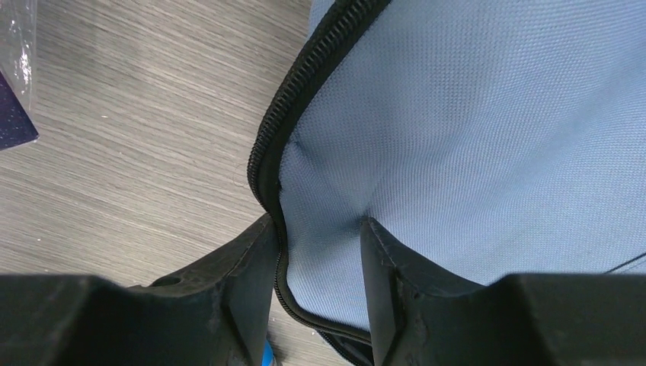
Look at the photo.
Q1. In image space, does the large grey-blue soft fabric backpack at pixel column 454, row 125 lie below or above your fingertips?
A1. above

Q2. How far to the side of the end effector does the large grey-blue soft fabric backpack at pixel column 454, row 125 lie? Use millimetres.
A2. 50mm to the right

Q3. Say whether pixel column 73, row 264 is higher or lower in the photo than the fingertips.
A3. lower

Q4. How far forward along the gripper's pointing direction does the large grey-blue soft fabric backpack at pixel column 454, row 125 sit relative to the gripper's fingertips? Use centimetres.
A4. 1.0cm

